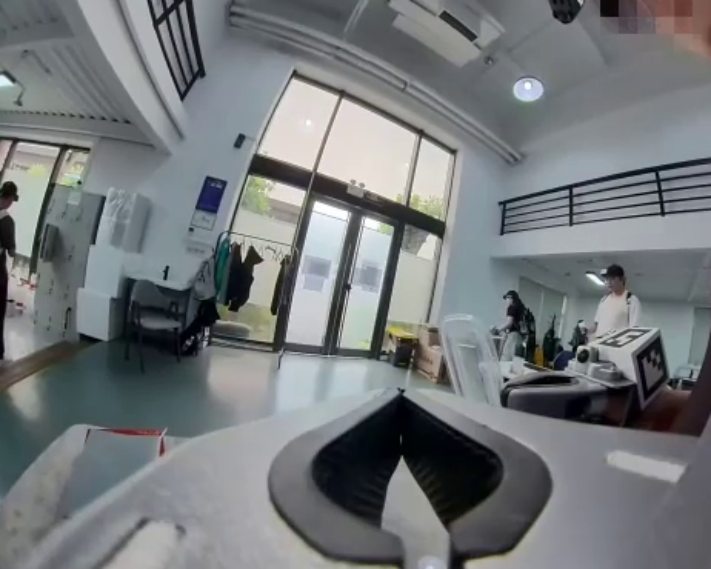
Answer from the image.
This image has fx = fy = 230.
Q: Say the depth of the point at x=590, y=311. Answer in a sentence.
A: The point at x=590, y=311 has a depth from the camera of 4.11 metres.
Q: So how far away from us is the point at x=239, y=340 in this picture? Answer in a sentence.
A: The estimated depth of the point at x=239, y=340 from the camera is 3.09 metres.
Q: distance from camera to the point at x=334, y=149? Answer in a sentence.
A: Seen from the camera, the point at x=334, y=149 lies at a depth of 3.38 metres.
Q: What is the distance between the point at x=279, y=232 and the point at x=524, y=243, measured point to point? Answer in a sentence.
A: The distance separating the point at x=279, y=232 and the point at x=524, y=243 is roughly 4.20 metres.
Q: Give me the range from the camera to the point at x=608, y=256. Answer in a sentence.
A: The range from the camera to the point at x=608, y=256 is 2.29 metres.
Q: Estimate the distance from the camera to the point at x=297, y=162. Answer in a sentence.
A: The depth of the point at x=297, y=162 is 3.20 metres.
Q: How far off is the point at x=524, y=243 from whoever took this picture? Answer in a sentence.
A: The distance between the lens and the point at x=524, y=243 is 3.57 metres.
